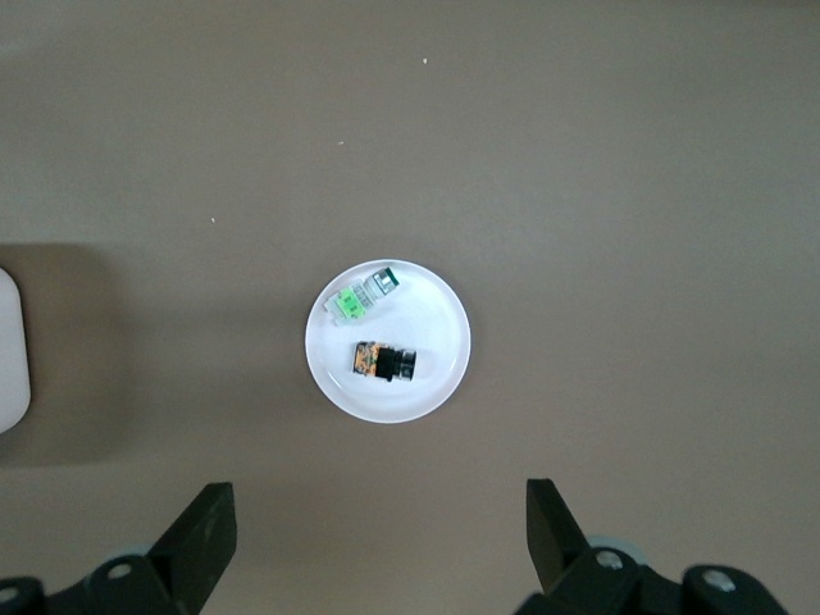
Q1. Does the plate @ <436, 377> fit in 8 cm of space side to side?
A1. No

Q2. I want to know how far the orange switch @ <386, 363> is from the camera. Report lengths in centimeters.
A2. About 54.4 cm

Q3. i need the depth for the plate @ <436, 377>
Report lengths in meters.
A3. About 0.569 m

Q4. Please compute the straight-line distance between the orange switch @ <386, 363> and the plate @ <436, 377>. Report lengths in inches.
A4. About 2.5 in

